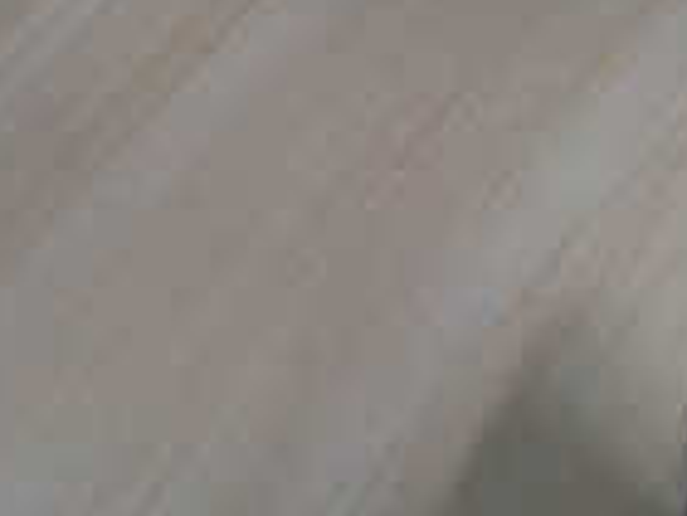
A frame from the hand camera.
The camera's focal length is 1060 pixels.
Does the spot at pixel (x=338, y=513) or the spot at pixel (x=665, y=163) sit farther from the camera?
The spot at pixel (x=665, y=163)
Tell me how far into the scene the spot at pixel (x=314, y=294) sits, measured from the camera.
Approx. 111 mm
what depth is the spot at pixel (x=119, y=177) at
Approx. 112 mm
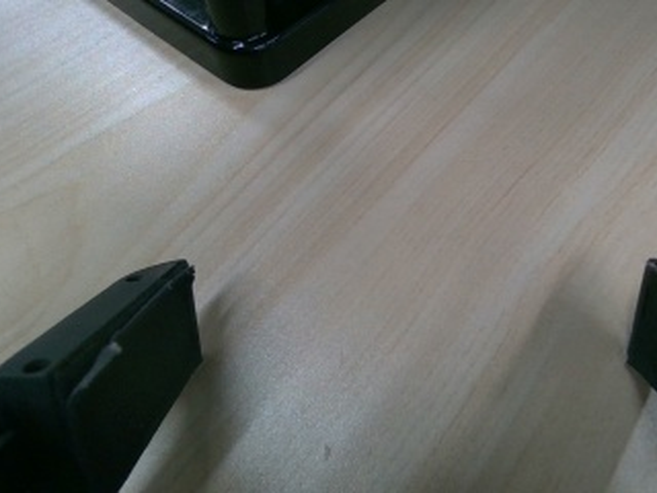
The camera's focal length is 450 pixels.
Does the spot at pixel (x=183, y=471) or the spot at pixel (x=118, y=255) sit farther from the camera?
The spot at pixel (x=118, y=255)
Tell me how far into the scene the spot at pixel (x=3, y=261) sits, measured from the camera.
Approx. 115 mm
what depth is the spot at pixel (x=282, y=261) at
Approx. 108 mm
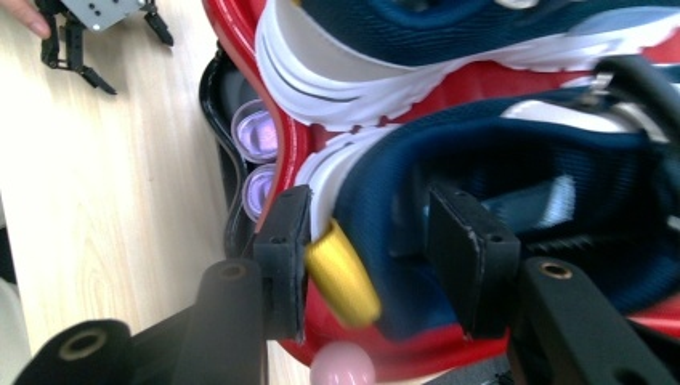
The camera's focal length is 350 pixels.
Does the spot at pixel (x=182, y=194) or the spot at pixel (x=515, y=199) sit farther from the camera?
The spot at pixel (x=182, y=194)
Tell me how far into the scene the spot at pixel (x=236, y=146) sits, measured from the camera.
Approx. 370 mm
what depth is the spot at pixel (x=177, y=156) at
Approx. 455 mm
